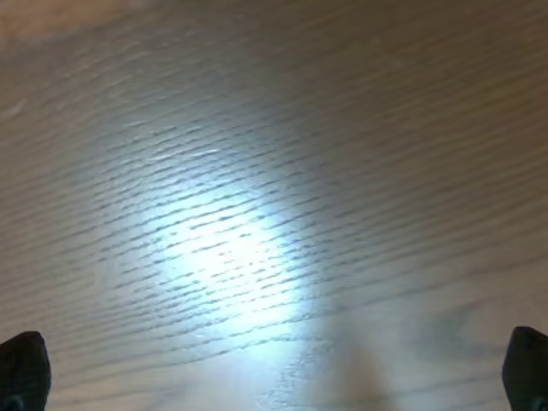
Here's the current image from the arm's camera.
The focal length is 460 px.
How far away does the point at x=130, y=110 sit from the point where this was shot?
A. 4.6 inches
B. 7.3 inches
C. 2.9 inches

B

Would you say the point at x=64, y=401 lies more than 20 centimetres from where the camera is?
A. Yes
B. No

A

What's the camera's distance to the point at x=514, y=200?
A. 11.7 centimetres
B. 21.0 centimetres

B

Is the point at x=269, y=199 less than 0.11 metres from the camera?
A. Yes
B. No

B

